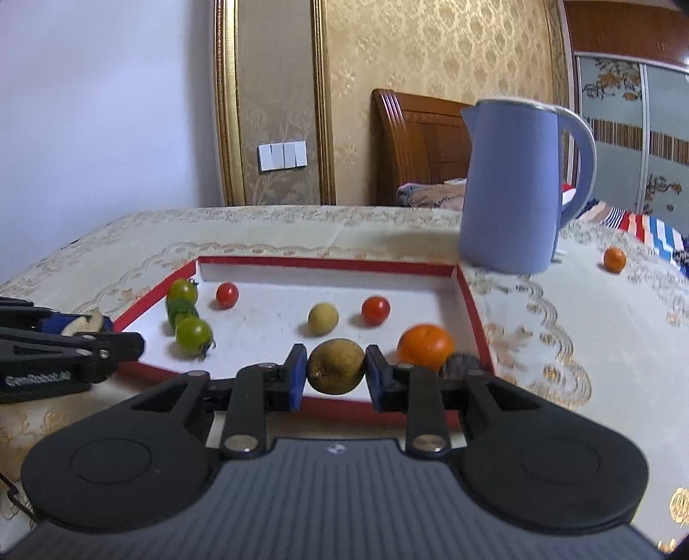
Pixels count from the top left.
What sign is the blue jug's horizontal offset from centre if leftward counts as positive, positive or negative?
negative
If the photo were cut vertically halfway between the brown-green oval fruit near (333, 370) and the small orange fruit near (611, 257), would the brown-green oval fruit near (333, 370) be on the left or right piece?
left
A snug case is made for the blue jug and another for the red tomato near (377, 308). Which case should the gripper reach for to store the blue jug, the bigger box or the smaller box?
the bigger box
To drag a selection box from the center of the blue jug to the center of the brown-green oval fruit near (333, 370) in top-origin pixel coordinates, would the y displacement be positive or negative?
positive
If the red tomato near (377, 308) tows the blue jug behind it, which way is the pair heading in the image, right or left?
left
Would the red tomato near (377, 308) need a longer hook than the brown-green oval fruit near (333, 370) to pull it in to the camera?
yes
